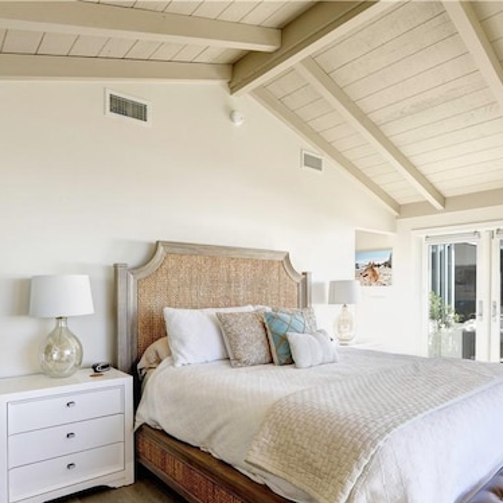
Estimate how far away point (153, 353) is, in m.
2.904
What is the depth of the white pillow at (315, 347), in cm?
273.5
